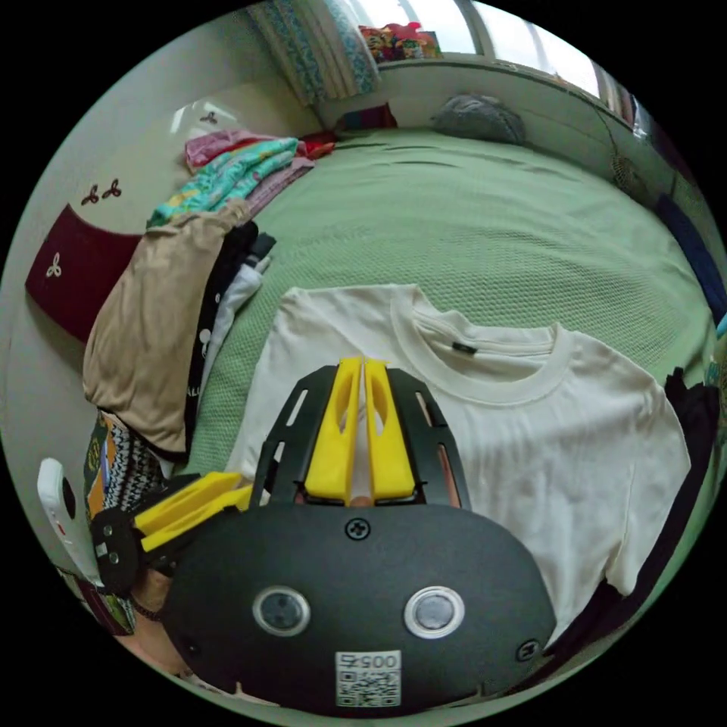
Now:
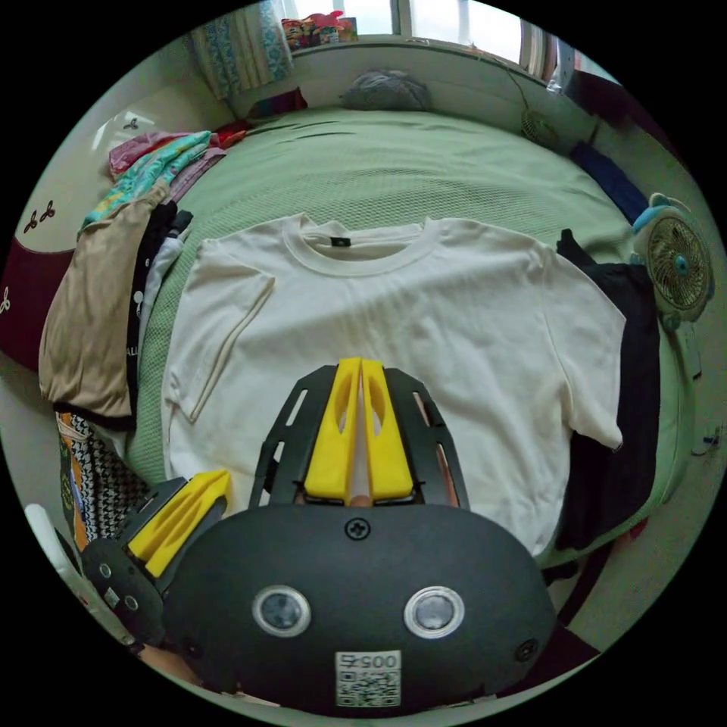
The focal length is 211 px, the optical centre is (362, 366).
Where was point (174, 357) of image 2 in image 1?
[243, 425]
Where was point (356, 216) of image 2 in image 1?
[479, 303]
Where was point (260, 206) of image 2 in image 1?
[359, 253]
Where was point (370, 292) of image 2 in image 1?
[491, 434]
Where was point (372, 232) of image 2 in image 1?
[499, 333]
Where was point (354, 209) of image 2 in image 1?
[477, 290]
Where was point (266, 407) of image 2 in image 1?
hidden
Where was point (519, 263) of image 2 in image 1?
[634, 409]
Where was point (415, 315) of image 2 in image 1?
[530, 470]
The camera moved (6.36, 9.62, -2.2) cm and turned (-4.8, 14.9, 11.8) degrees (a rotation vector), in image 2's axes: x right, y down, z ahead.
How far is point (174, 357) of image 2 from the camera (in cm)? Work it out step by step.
Same point in image 1: (243, 425)
Lens distortion: too large to triangulate
Depth by eye ≈ 20.5 cm
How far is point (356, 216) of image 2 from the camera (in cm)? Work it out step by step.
Same point in image 1: (479, 303)
Lens distortion: too large to triangulate
Depth by eye ≈ 24.8 cm
